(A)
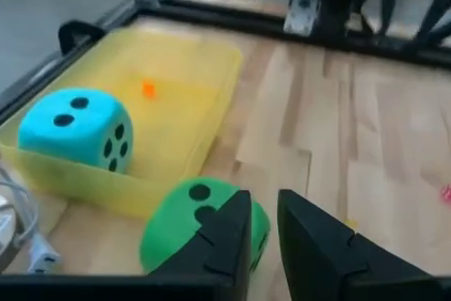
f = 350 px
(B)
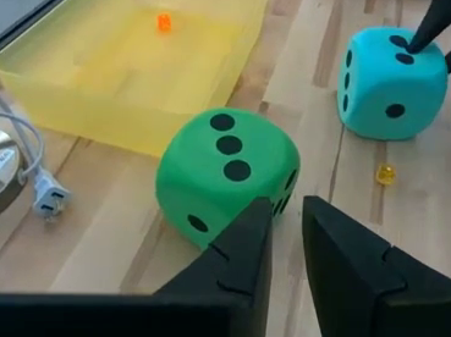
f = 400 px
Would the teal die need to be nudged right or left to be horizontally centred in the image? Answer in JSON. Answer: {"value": "left"}
